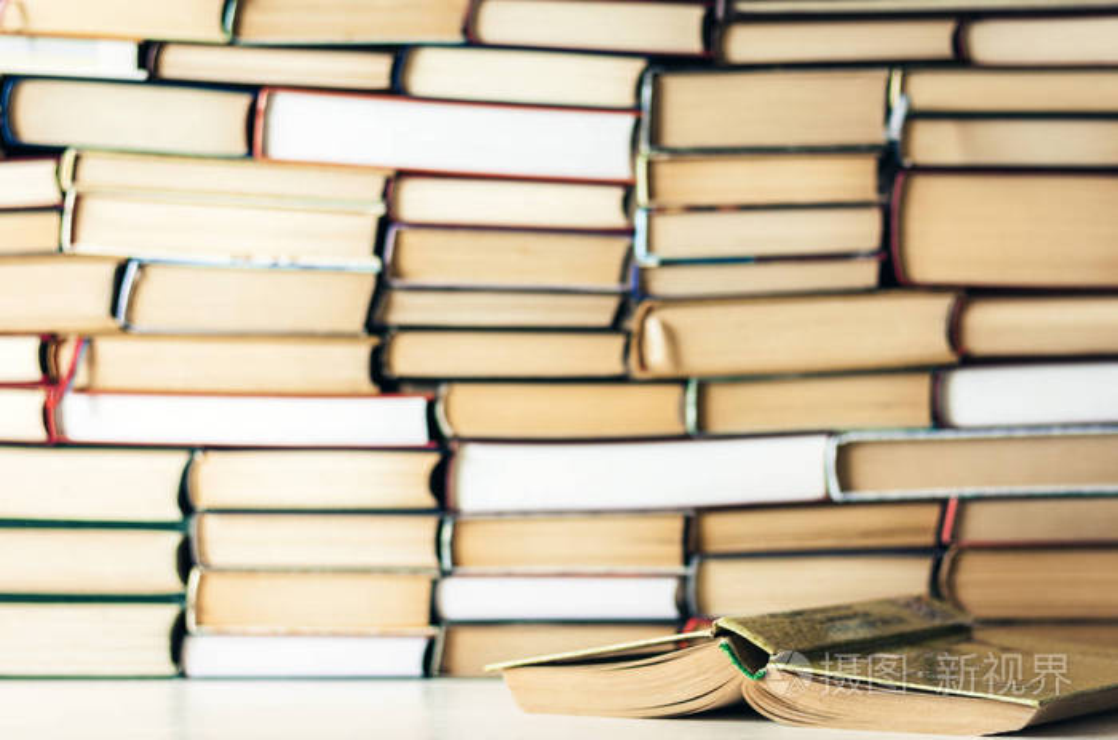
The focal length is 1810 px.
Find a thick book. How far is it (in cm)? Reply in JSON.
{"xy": [446, 136], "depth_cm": 92.9}
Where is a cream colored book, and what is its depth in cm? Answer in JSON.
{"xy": [224, 178], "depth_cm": 92.4}
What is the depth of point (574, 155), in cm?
93.2
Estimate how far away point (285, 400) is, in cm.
92.0
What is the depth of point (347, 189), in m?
0.929
